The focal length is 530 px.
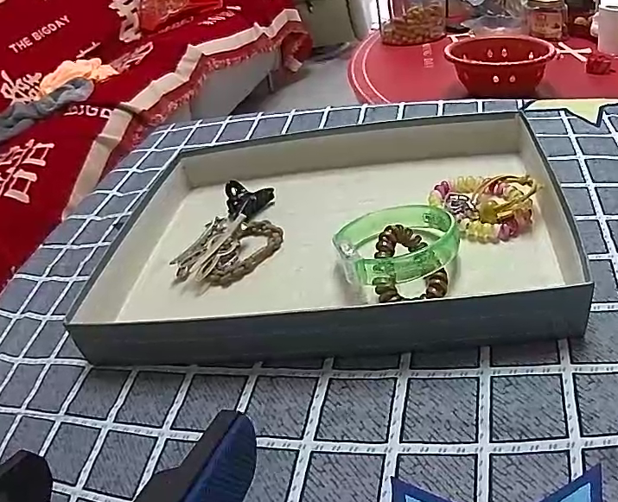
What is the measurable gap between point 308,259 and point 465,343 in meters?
0.12

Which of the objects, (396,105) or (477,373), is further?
(396,105)

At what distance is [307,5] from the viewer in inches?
92.25

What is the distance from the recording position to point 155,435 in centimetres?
25.3

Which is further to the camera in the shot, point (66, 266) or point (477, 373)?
point (66, 266)

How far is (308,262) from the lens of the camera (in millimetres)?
331

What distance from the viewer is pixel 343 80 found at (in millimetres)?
2363

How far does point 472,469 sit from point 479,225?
0.528 feet

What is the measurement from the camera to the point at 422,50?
3.521 feet

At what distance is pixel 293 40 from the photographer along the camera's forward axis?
2291 mm

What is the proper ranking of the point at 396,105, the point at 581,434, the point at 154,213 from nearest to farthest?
the point at 581,434 → the point at 154,213 → the point at 396,105

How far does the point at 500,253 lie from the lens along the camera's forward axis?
29.8cm

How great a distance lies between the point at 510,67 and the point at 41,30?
5.389ft

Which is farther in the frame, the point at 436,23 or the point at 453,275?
the point at 436,23

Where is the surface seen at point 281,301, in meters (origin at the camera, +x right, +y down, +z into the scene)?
(-0.016, 0.029, 0.307)

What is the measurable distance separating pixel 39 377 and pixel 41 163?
86.2 cm

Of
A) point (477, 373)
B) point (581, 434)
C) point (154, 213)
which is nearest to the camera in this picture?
point (581, 434)

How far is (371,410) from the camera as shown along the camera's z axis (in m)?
0.23

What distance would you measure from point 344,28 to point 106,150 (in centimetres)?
165.4

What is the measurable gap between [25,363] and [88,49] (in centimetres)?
178.0

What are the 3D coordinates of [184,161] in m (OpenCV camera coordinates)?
(-0.110, -0.077, 0.451)

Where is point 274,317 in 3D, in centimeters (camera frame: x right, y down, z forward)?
(-1.7, 3.1, 25.4)

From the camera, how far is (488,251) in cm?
30.2
